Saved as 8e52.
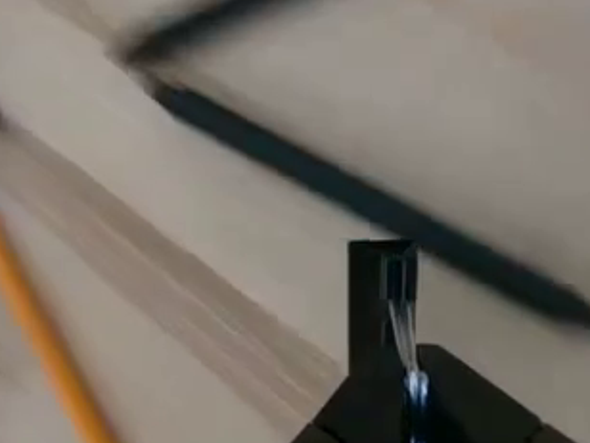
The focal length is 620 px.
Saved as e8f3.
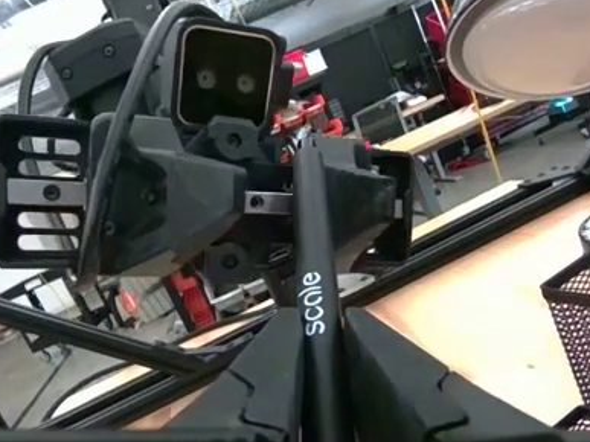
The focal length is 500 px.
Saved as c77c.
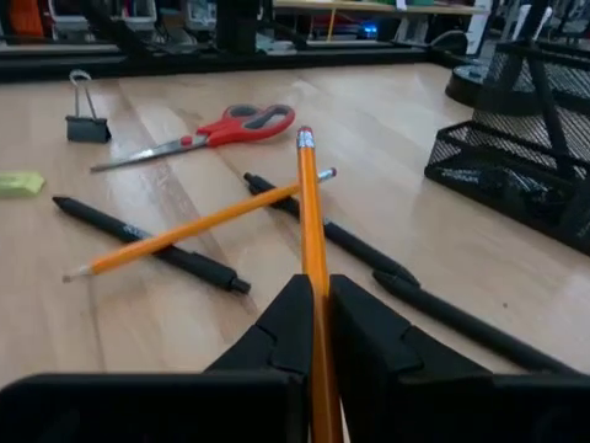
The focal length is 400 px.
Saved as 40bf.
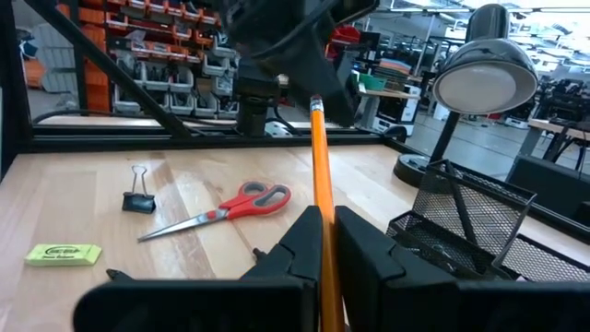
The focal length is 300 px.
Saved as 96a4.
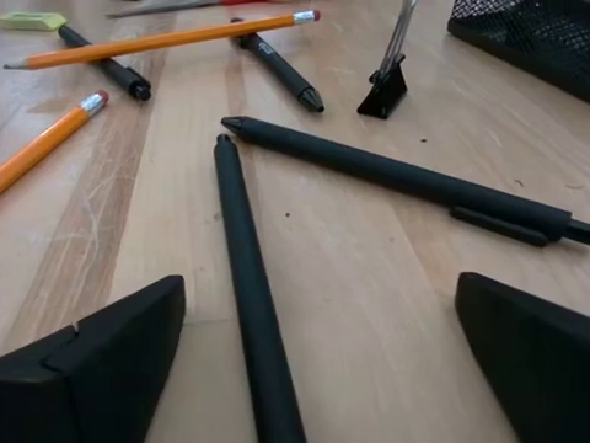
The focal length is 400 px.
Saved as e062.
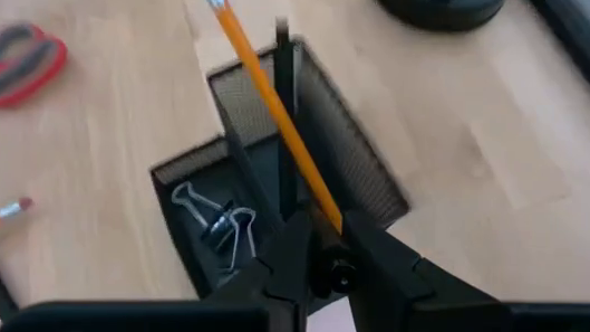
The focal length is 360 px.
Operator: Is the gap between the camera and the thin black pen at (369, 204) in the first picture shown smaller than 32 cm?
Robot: yes
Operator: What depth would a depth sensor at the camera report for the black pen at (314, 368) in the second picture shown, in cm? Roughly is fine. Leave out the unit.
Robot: 9
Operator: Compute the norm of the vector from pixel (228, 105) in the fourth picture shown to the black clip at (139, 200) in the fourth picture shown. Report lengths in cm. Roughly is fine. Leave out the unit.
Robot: 191
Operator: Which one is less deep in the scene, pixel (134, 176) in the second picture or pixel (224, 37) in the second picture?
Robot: pixel (134, 176) in the second picture
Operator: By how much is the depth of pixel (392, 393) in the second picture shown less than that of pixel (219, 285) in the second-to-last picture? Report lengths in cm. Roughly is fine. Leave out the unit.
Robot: 5
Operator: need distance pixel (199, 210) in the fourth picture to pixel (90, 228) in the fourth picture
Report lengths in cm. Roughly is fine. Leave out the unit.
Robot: 11
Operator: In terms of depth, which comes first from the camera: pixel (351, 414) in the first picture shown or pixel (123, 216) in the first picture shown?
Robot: pixel (351, 414) in the first picture shown
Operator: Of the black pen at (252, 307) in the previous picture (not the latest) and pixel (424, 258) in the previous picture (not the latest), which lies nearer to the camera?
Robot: black pen at (252, 307) in the previous picture (not the latest)
